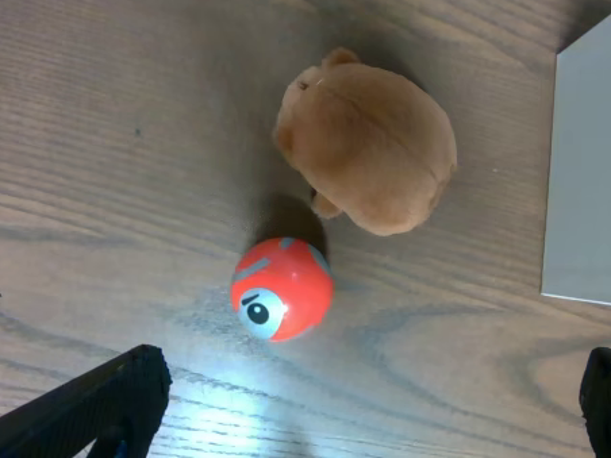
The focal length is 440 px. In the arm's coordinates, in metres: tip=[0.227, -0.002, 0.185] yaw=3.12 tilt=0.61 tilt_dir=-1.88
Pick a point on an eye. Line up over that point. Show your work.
Eye: pixel (261, 308)
Going straight down, the gripper lands at: (314, 309)
Error right in the picture: about -0.027 m
Error up in the picture: about 0.000 m
Picture right, in the arm's axes = (cos(yaw), sin(yaw)) = (cos(3.12), sin(3.12)) = (-1.000, 0.022)
Picture up, in the arm's axes = (-sin(yaw), cos(yaw)) = (-0.022, -1.000)
Move = error right * picture right + error up * picture up = -0.027 * (-1.000, 0.022) + 0.000 * (-0.022, -1.000) = (0.027, -0.001) m
Target = tip + move = (0.227, -0.002) + (0.027, -0.001) = (0.254, -0.003) m
Distance to move = sqrt(0.027^2 + (-0.001)^2) = 0.027 m
Lined up to begin with (within 0.02 m)? 0.027 >= 0.02, so no
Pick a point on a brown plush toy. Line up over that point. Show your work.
Brown plush toy: pixel (362, 131)
Going straight down, the gripper lands at: (314, 309)
Error right in the picture: about 0.021 m
Error up in the picture: about 0.091 m
Picture right, in the arm's axes = (cos(yaw), sin(yaw)) = (cos(3.12), sin(3.12)) = (-1.000, 0.022)
Picture up, in the arm's axes = (-sin(yaw), cos(yaw)) = (-0.022, -1.000)
Move = error right * picture right + error up * picture up = 0.021 * (-1.000, 0.022) + 0.091 * (-0.022, -1.000) = (-0.023, -0.091) m
Target = tip + move = (0.227, -0.002) + (-0.023, -0.091) = (0.204, -0.093) m
Distance to move = sqrt((-0.023)^2 + (-0.091)^2) = 0.094 m
Lined up to begin with (within 0.02 m)? 0.094 >= 0.02, so no
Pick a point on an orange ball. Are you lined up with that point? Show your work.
Orange ball: pixel (281, 277)
Going straight down, the gripper lands at: (314, 309)
Error right in the picture: about -0.017 m
Error up in the picture: about 0.017 m
Picture right, in the arm's axes = (cos(yaw), sin(yaw)) = (cos(3.12), sin(3.12)) = (-1.000, 0.022)
Picture up, in the arm's axes = (-sin(yaw), cos(yaw)) = (-0.022, -1.000)
Move = error right * picture right + error up * picture up = -0.017 * (-1.000, 0.022) + 0.017 * (-0.022, -1.000) = (0.017, -0.017) m
Target = tip + move = (0.227, -0.002) + (0.017, -0.017) = (0.244, -0.019) m
Distance to move = sqrt(0.017^2 + (-0.017)^2) = 0.024 m
Lined up (within 0.02 m)? 0.024 >= 0.02, so no
